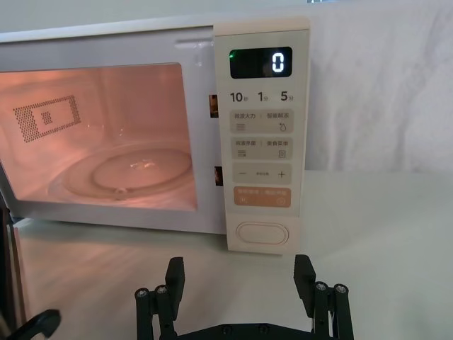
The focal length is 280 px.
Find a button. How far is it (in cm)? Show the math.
Position in the image: (262, 232)
Edge pixels: (236, 231), (288, 234)
Span in pixels = sqrt((288 - 236)^2 + (234 - 231)^2) = 52 px
Physical span: about 5.7 cm
Distance from the camera = focal length * physical span / span in pixels = 280 * 5.7 / 52 = 30.7 cm
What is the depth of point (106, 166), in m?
0.475
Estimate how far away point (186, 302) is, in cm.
28.1
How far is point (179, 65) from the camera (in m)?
0.252
